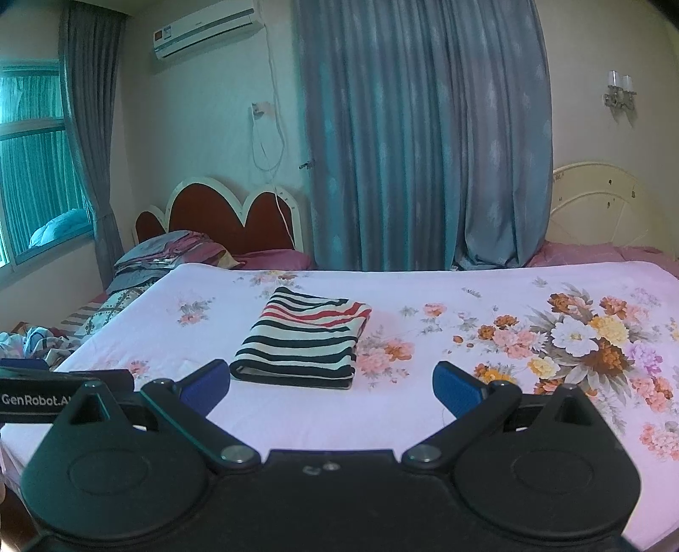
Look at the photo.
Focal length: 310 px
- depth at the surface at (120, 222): 2.06 metres
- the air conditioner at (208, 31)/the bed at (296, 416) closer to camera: The bed
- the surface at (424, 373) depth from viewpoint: 0.51 metres
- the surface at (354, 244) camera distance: 1.90 metres
